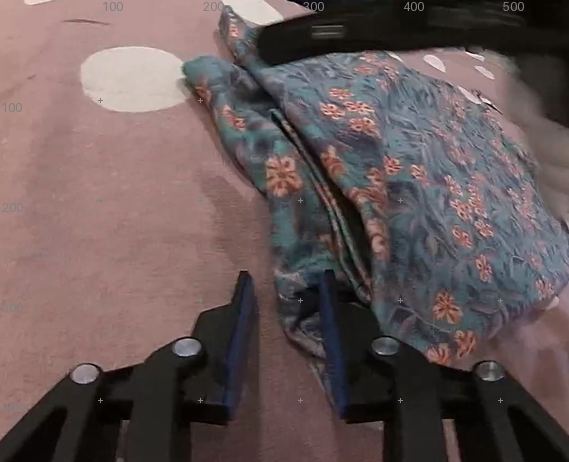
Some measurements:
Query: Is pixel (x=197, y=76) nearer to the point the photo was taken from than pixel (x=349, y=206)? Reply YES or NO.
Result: NO
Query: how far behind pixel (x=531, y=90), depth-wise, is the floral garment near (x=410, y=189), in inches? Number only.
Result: 3.1
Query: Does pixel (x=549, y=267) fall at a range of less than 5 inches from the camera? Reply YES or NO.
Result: NO
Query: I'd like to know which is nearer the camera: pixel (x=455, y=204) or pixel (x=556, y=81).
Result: pixel (x=556, y=81)
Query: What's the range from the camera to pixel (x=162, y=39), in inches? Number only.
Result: 7.7
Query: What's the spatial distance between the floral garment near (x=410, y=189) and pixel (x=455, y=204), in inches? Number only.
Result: 1.9
